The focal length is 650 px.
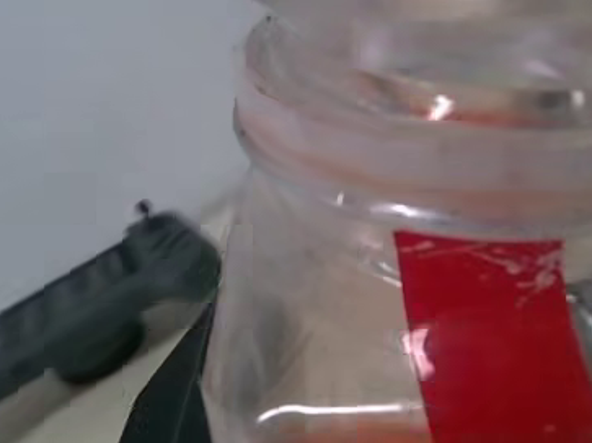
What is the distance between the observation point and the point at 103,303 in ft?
1.349

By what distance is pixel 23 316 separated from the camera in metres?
0.445

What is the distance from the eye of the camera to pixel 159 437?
69 millimetres

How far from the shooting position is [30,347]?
40.6 centimetres

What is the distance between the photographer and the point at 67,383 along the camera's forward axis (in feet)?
1.485

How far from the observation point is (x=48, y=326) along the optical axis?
16.41 inches

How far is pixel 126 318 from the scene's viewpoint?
1.360 feet

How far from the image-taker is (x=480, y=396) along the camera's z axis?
2.85 inches
